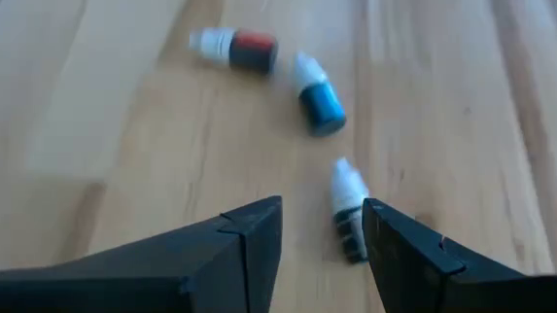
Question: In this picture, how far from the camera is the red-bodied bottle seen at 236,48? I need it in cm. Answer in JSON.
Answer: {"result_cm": 17.0}

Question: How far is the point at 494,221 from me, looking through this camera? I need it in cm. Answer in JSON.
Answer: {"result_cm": 15.4}

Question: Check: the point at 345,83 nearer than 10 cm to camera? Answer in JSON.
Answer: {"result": false}

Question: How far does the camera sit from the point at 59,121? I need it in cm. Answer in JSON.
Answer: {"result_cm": 16.8}

